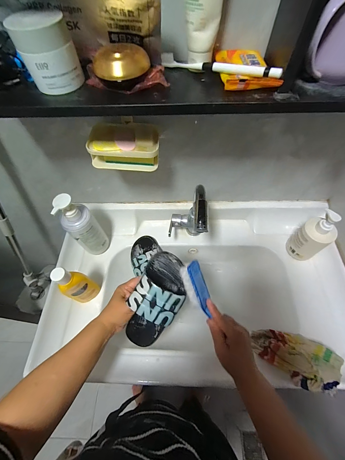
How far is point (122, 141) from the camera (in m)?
0.393
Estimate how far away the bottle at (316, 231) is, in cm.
55.3
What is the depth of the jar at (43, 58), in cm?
29.1
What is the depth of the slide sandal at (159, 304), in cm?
42.8
